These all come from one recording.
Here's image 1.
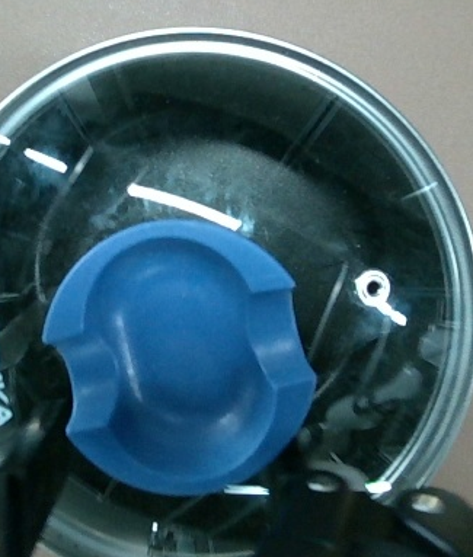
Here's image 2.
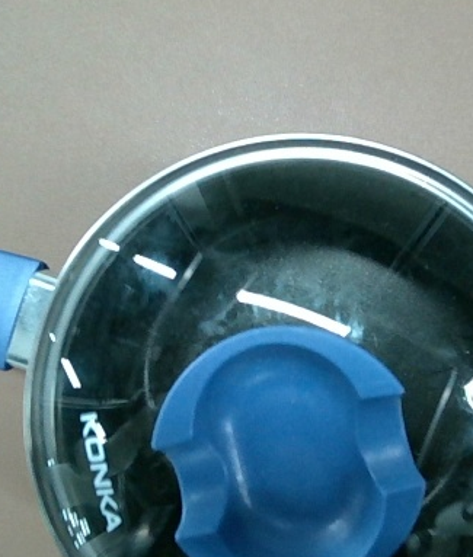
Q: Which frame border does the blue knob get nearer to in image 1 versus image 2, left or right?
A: Left
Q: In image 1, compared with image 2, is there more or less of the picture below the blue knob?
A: More
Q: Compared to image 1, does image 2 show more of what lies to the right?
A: No
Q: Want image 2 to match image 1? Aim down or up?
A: Down
